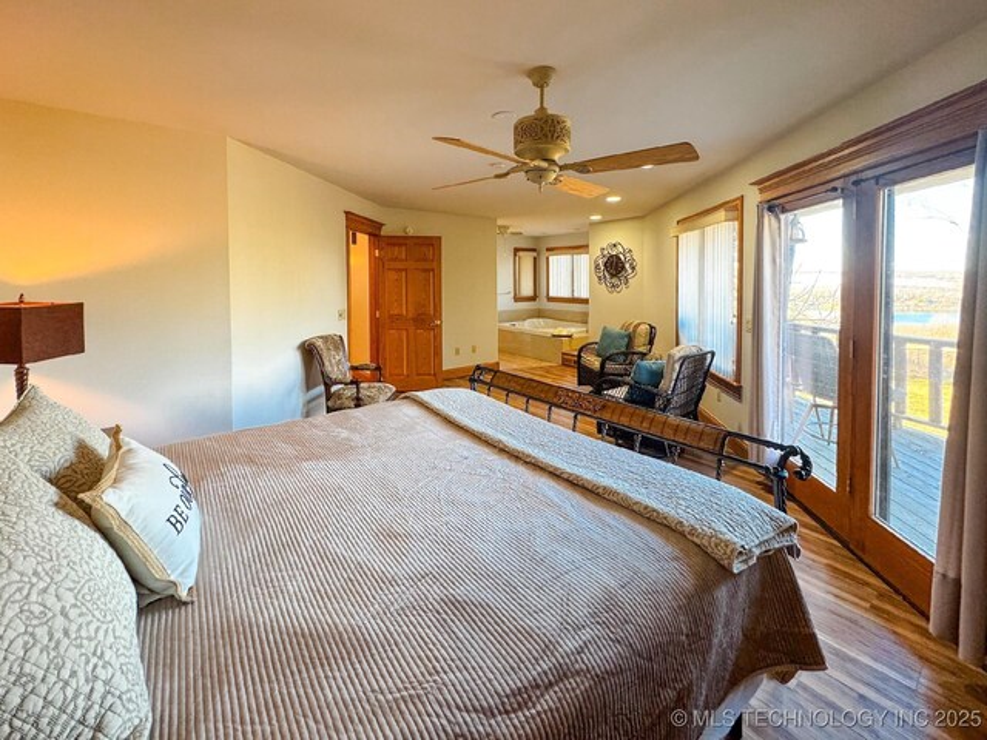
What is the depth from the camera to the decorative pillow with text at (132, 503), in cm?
116.0
